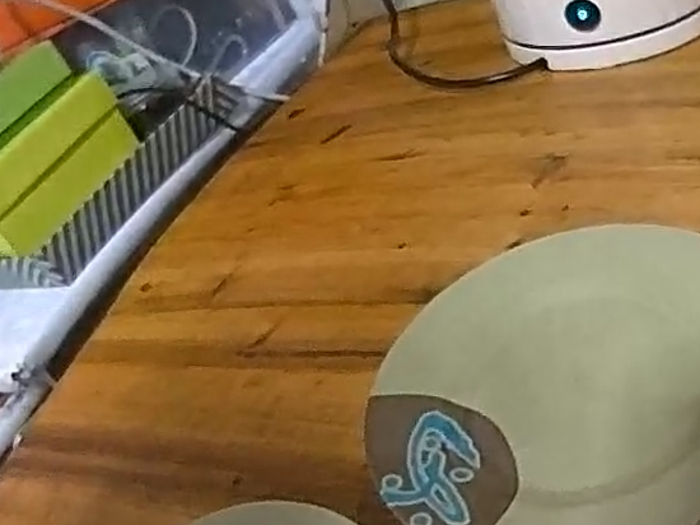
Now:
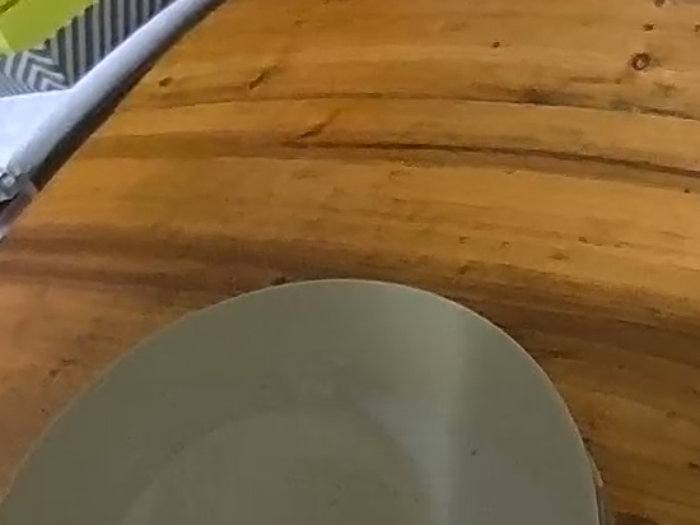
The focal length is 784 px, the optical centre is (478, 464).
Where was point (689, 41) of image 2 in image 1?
[556, 222]
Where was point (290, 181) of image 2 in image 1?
[242, 390]
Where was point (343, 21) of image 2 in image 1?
[284, 224]
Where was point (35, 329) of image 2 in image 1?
[56, 518]
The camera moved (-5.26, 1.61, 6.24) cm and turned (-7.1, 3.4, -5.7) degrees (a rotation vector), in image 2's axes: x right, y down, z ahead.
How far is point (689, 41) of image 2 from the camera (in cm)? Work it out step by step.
Same point in image 1: (556, 222)
Lens distortion: too large to triangulate
Estimated depth ≈ 26.0 cm
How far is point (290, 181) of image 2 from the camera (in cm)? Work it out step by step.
Same point in image 1: (242, 390)
Lens distortion: too large to triangulate
Estimated depth ≈ 26.8 cm
